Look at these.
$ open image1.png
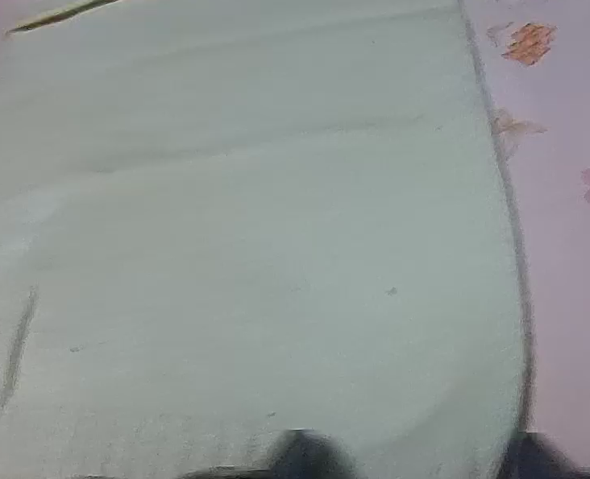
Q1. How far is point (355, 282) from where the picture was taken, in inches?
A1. 8.2 inches.

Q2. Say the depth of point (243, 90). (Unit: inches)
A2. 12.3 inches.

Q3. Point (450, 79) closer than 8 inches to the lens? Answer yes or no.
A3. No.

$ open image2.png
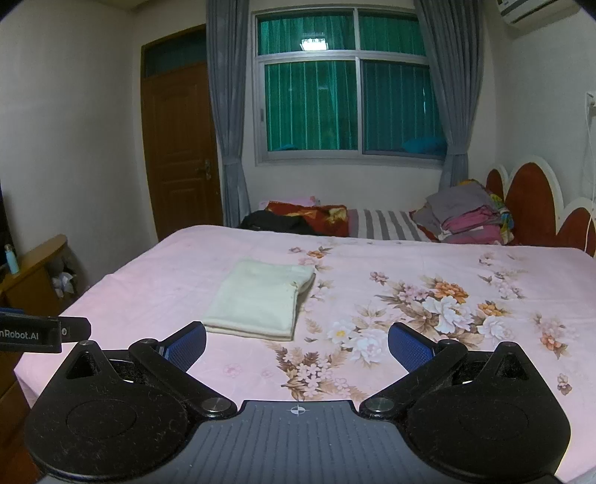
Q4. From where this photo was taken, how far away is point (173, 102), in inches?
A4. 86.5 inches.

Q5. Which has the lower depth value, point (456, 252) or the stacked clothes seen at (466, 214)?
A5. Point (456, 252).

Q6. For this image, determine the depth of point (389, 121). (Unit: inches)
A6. 80.6 inches.

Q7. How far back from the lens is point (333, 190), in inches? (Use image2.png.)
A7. 91.1 inches.

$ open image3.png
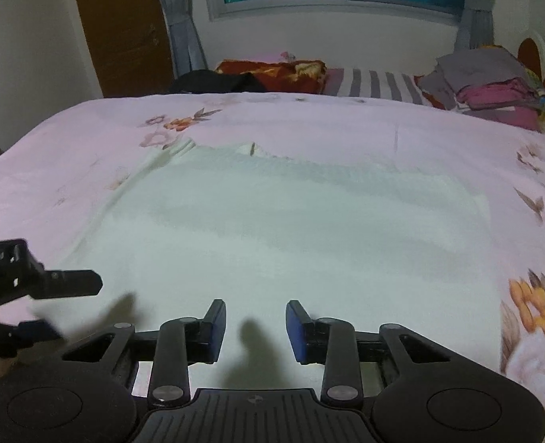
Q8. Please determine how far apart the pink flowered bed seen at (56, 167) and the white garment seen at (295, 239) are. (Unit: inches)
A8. 17.7 inches.

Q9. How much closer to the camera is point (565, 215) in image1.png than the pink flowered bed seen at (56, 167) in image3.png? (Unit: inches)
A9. 8.5 inches.

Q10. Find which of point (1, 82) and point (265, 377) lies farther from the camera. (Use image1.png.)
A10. Point (1, 82).

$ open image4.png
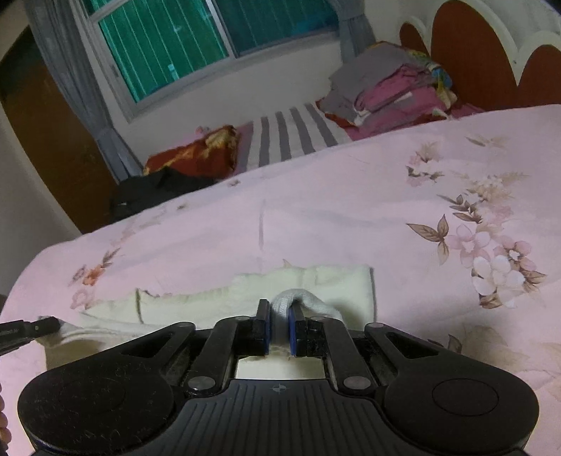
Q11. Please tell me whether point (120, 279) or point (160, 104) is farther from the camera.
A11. Point (160, 104).

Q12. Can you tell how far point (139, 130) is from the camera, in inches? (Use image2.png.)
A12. 92.8 inches.

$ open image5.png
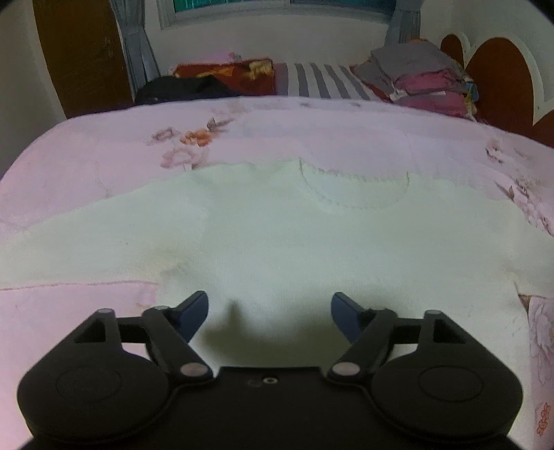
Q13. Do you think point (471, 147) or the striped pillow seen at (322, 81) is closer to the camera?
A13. Point (471, 147).

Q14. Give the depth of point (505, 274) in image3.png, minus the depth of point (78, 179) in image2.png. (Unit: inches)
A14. -63.8 inches.

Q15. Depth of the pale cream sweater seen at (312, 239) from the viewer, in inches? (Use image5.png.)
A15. 9.6 inches.

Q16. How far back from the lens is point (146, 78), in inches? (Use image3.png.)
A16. 80.5 inches.

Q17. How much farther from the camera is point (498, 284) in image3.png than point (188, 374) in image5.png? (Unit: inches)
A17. 5.3 inches.

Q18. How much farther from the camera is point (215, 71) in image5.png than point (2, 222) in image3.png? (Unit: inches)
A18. 32.4 inches.

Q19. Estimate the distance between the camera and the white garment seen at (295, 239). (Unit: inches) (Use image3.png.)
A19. 9.8 inches.

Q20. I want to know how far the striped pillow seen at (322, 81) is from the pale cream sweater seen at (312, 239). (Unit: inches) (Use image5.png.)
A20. 53.3 inches.

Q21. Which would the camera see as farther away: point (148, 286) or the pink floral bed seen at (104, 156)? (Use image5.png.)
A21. The pink floral bed seen at (104, 156).

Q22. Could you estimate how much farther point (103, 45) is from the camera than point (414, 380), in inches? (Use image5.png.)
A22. 47.9 inches.

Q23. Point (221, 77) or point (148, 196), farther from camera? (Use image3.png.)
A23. Point (221, 77).

